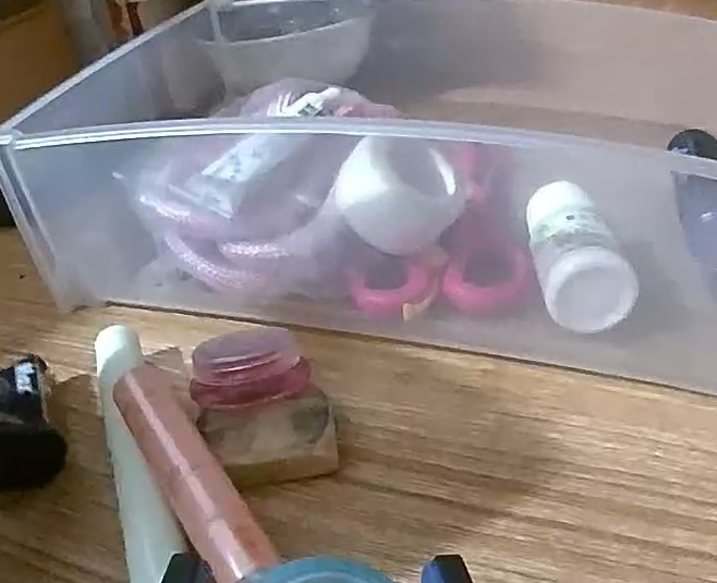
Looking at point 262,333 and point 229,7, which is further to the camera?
point 229,7

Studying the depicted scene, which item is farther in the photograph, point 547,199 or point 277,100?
point 277,100

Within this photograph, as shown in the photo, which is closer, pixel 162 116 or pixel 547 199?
pixel 547 199

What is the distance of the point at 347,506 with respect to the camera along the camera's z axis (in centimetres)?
16.3

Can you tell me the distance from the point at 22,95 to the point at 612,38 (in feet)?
0.882

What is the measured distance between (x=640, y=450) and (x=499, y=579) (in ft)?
0.183

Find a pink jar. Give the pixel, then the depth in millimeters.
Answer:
[248,369], 180 millimeters

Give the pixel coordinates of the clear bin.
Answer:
[379,130]

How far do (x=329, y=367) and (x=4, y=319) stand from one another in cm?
14.5

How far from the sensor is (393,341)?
21.3 cm

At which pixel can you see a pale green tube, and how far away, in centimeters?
[140,517], 14.7 centimeters

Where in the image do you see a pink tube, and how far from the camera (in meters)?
(194, 473), 0.146 meters

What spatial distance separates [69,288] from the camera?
24.3 cm

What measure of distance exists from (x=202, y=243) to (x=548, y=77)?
17.8 cm

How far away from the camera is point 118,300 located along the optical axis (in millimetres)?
241

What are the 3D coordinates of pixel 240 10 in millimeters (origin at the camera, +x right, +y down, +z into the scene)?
(-56, -144, 316)

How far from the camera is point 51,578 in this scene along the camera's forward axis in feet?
0.494

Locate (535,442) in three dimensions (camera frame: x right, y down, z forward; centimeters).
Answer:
(4.8, 4.0, 17.4)

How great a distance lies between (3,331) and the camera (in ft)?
0.800

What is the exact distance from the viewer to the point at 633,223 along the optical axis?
0.156 m

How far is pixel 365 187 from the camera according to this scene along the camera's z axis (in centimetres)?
17.6
